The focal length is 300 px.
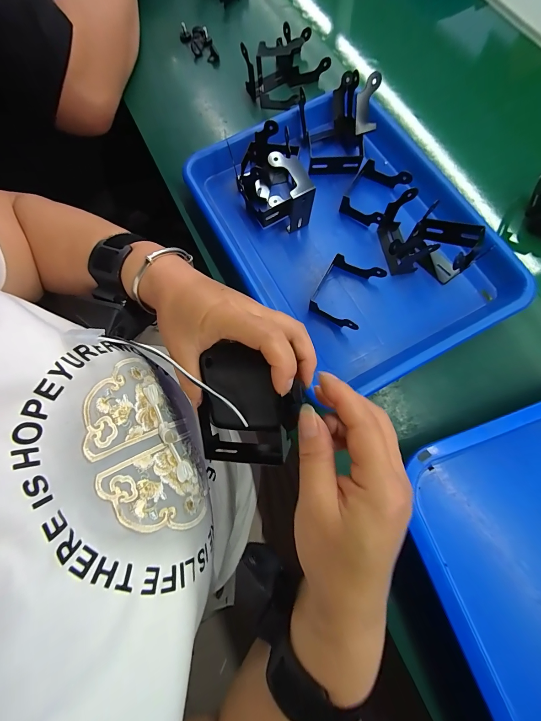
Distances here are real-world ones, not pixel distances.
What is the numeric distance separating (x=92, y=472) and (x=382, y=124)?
0.427 metres

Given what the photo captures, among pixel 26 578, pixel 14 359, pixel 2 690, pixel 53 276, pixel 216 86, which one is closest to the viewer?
pixel 2 690

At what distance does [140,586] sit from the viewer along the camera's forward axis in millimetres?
189

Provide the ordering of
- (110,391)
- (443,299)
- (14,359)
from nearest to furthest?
(14,359), (110,391), (443,299)

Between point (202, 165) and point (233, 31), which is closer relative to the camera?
point (202, 165)

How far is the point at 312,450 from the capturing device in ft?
0.615

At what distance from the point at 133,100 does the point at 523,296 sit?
54.4 cm

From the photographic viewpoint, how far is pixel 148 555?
7.82 inches

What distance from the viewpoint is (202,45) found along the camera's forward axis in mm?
402

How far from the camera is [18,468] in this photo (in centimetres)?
16.4

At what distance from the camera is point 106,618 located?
17.0cm

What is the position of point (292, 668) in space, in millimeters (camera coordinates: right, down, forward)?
(12, 178, 193)

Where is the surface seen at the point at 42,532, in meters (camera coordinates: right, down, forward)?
(-0.118, 0.088, 0.160)

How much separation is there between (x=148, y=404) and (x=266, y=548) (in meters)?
0.138

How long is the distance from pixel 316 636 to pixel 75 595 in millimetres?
131

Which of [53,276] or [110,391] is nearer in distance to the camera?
[110,391]

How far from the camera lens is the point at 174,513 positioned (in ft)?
0.715

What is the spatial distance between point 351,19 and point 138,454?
63.12 inches

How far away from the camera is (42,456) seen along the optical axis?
177 mm

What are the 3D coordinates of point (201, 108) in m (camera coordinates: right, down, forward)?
(-0.096, -0.353, 0.392)

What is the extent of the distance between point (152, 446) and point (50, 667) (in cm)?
11.3

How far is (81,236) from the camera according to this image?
0.253 m
